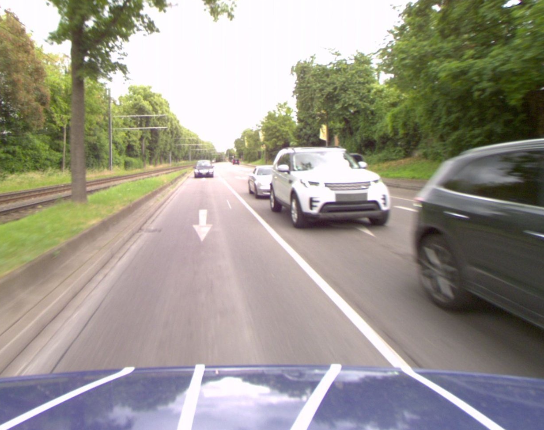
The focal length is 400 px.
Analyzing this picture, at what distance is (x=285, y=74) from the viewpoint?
42320 mm

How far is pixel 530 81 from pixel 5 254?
55.5 ft

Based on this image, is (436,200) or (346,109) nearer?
(436,200)

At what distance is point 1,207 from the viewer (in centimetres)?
1516

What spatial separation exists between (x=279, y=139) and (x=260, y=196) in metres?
62.8

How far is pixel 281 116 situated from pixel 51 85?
159 ft

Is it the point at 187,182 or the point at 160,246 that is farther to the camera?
the point at 187,182

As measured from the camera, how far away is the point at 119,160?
54584mm

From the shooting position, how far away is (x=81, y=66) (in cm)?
858

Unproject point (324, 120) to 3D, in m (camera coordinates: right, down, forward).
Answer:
(5.05, -9.68, 41.88)

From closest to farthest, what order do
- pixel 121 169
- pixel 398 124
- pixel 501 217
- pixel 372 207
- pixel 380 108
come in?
pixel 501 217 < pixel 372 207 < pixel 398 124 < pixel 380 108 < pixel 121 169

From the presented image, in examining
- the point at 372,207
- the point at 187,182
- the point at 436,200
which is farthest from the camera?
the point at 187,182

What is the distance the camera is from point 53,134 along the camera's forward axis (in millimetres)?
37180

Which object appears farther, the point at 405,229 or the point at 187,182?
the point at 187,182

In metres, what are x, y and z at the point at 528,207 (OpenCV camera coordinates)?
(2.11, -0.09, 3.87)

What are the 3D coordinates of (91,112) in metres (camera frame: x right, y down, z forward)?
(-19.26, -10.73, 39.17)

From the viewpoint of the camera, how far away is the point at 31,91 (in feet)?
83.6

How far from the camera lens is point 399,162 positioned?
1329 inches

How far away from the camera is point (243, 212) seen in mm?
12736

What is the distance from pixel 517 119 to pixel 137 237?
65.4 ft

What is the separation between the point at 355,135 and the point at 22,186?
29605 mm

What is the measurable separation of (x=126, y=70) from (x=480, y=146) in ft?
64.1

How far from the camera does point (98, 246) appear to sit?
7.20 m
